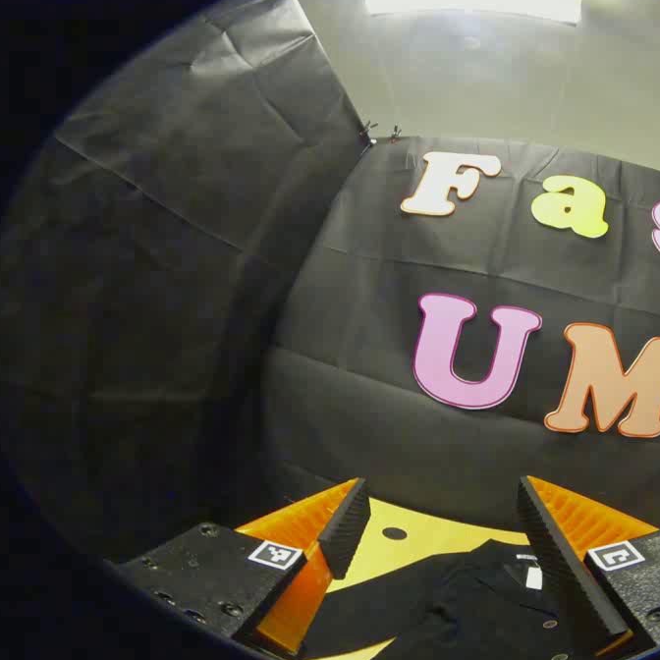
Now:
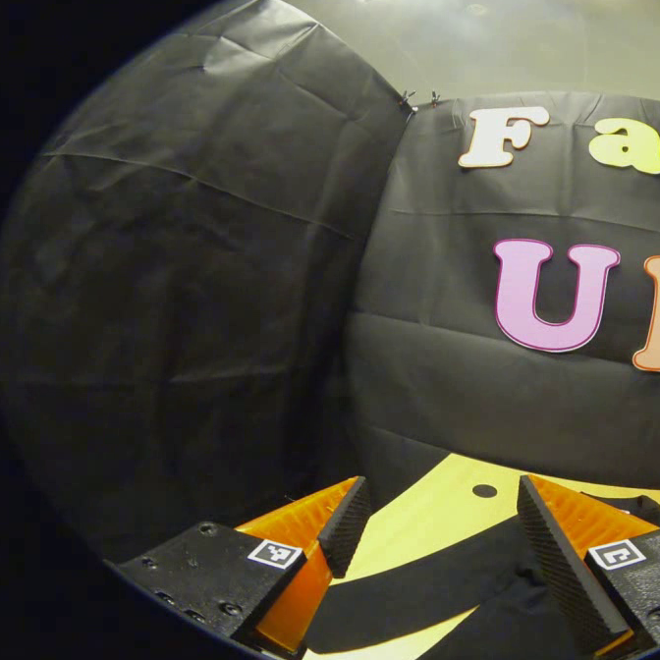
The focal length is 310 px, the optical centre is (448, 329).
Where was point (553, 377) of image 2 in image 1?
[465, 432]
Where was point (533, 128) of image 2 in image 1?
[482, 178]
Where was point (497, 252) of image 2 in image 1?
[422, 306]
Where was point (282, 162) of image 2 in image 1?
[229, 184]
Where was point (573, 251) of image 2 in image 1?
[496, 312]
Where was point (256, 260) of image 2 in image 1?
[185, 285]
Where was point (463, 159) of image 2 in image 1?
[405, 204]
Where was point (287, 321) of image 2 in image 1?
[206, 351]
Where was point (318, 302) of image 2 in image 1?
[239, 334]
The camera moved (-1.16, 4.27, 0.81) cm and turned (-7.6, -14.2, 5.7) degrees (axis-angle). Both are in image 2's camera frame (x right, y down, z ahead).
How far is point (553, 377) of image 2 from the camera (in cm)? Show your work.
Same point in image 1: (465, 432)
Lens distortion: too large to triangulate
Depth: about 67.6 cm
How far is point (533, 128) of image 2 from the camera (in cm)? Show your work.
Same point in image 1: (482, 178)
Lens distortion: too large to triangulate
Depth: about 76.7 cm
